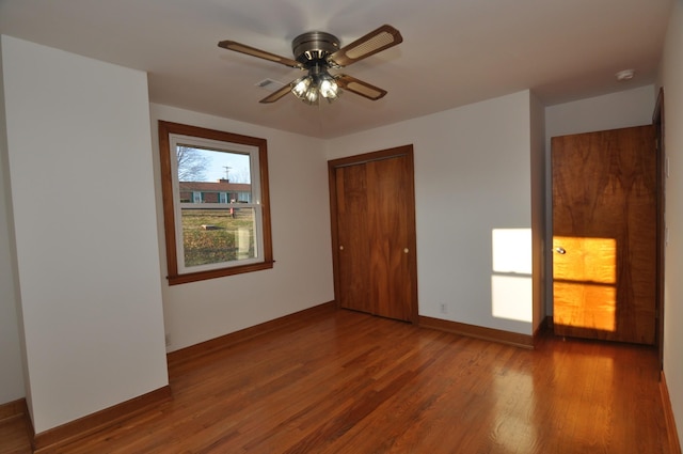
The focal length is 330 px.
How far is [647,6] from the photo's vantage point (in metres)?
1.85

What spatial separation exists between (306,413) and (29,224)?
2157 mm

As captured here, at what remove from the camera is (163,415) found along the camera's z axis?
2369mm

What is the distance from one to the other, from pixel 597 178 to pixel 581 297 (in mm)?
1180

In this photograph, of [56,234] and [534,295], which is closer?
[56,234]

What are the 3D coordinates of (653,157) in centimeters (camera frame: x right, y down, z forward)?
(284, -63, 299)

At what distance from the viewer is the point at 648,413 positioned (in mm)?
2131

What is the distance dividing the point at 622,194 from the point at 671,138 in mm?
1237

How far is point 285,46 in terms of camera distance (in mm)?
2145

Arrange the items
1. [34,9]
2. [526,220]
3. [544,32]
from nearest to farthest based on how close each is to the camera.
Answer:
[34,9]
[544,32]
[526,220]

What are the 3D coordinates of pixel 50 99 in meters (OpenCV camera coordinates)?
(-1.85, -0.81, 2.09)

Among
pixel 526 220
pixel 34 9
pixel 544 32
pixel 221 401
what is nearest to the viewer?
pixel 34 9

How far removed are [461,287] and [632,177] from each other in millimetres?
1887

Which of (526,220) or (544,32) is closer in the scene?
(544,32)

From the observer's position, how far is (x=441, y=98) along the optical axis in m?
3.27

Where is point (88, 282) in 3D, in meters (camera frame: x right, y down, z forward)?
(-1.72, 0.38, 2.22)

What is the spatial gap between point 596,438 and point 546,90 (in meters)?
2.90

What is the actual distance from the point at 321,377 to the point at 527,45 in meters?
2.98

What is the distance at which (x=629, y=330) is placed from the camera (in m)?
3.13

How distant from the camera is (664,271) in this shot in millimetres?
2500

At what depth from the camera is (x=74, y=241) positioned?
217cm

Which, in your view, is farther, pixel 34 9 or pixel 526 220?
pixel 526 220

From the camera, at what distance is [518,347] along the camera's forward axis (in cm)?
322
